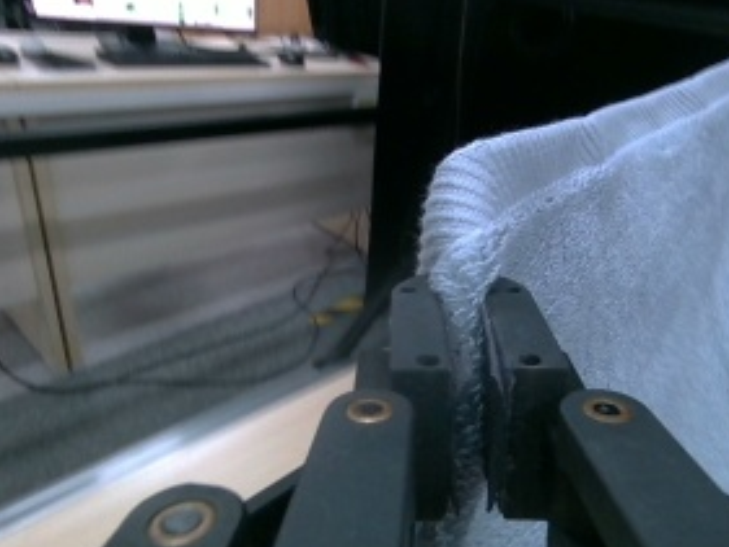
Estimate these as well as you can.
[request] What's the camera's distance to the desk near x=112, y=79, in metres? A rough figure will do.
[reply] 1.27
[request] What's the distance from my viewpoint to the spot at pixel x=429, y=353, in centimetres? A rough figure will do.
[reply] 8
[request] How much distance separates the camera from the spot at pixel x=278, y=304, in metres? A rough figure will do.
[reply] 1.90
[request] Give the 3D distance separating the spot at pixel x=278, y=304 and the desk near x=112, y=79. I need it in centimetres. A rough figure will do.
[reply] 86
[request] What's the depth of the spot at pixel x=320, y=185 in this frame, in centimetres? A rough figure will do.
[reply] 189
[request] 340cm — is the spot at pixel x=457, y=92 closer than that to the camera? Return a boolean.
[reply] True
